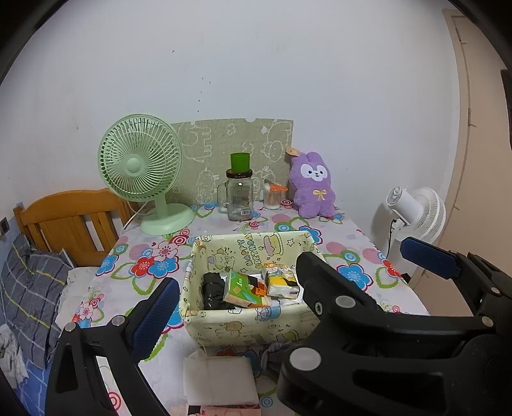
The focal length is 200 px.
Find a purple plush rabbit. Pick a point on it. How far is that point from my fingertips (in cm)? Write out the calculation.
Where the fingertips would meet: pixel (257, 275), depth ≈ 13.1 cm
Purple plush rabbit: pixel (313, 186), depth ≈ 56.4 cm
Forward = object depth - fingertip depth = 56.4 - 13.1 = 43.3 cm
Right of the fingertips ≈ 16.6 cm
Down from the fingertips ≈ -14.6 cm
Straight-line distance = √(forward² + right² + down²) = √(43.3² + 16.6² + (-14.6)²) = 48.6 cm
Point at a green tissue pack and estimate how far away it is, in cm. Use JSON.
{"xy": [239, 287], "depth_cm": 28.5}
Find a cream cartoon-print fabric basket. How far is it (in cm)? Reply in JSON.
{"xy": [249, 330], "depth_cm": 21.0}
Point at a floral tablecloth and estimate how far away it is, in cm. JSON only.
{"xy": [135, 256], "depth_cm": 41.2}
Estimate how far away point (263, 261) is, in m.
0.347
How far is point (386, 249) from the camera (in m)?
0.734
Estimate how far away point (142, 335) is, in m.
0.065
